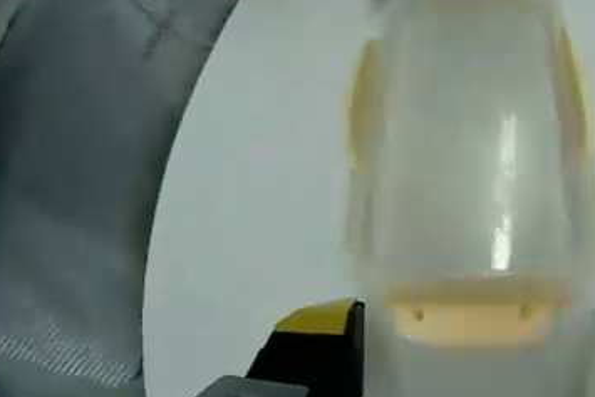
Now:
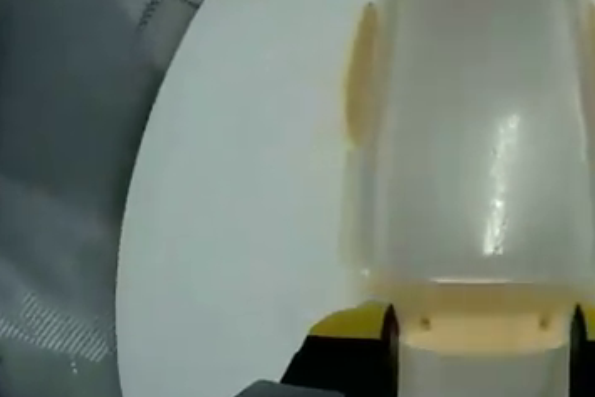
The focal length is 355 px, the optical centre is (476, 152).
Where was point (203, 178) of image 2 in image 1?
[224, 200]
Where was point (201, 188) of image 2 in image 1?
[223, 209]
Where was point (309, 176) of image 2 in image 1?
[326, 192]
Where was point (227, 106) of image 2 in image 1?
[244, 133]
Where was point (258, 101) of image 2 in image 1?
[275, 128]
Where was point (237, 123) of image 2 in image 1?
[255, 148]
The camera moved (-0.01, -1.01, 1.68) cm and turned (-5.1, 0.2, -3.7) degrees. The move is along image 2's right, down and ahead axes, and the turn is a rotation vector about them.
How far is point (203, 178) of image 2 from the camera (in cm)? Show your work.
Same point in image 1: (224, 200)
Lens distortion: too large to triangulate
Depth ≈ 14.2 cm
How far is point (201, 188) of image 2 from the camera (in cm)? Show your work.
Same point in image 1: (223, 209)
Lens distortion: too large to triangulate
Depth ≈ 14.0 cm
